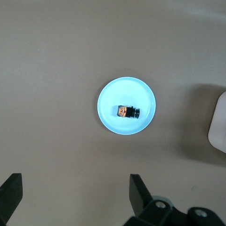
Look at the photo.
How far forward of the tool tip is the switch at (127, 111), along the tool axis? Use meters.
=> About 0.409 meters.
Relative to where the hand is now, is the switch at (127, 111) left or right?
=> Right.
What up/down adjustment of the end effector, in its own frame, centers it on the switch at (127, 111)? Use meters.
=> Up: 0.038 meters.
